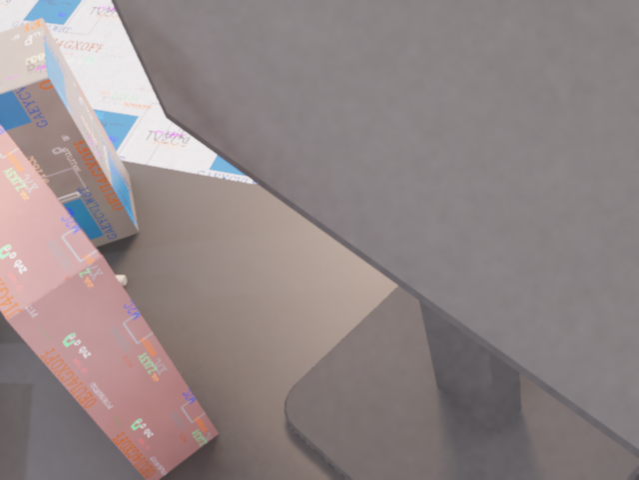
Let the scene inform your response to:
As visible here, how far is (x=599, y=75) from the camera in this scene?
290 millimetres

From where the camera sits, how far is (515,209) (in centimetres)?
38.5

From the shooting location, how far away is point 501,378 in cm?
57.7

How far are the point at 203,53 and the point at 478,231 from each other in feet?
0.674

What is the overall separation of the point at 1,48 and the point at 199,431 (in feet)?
1.060

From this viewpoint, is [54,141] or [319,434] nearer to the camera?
[319,434]

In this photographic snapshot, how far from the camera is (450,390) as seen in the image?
0.638 metres

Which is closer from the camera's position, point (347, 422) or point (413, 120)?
point (413, 120)

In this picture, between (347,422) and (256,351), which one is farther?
(256,351)

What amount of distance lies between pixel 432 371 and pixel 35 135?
34.7 cm

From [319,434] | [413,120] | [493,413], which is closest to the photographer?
[413,120]

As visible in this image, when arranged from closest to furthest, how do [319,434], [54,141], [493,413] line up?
[493,413] < [319,434] < [54,141]

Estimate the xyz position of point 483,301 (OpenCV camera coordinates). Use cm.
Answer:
(8.4, 3.1, 47.1)

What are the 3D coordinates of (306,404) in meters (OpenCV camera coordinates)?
(-0.010, 0.119, 0.669)

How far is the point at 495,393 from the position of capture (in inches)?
22.94

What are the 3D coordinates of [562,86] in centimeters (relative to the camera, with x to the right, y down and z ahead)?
(8.1, -5.1, 30.7)

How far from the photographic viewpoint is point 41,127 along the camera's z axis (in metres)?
0.701

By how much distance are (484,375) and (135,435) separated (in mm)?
235

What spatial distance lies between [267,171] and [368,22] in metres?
0.226

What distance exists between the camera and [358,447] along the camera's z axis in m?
0.641

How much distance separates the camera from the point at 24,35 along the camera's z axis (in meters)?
0.705

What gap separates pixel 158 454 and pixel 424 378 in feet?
0.641

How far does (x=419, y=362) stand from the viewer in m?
0.671
